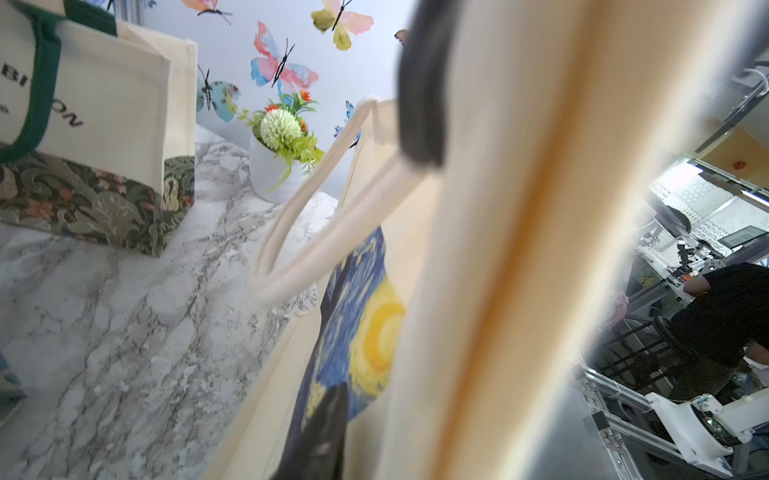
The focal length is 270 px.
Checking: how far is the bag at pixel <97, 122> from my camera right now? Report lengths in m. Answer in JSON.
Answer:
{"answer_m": 0.273}
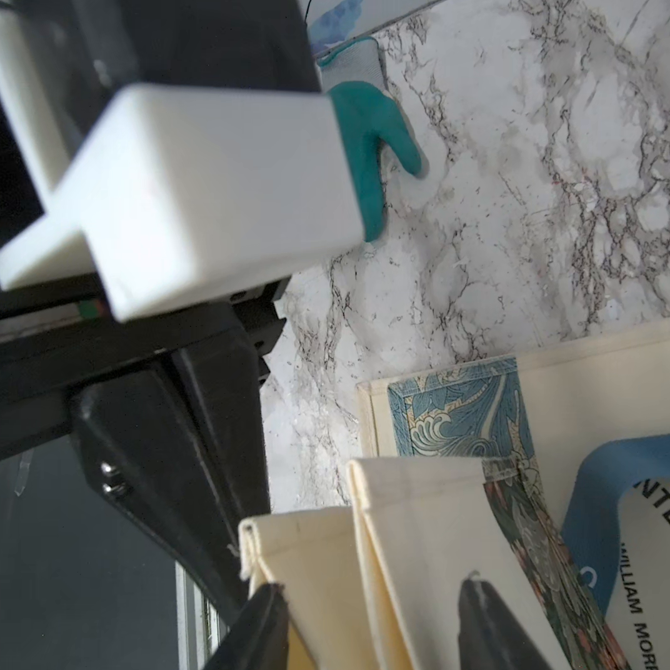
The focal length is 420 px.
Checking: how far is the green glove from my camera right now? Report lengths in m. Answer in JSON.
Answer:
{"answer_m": 0.414}
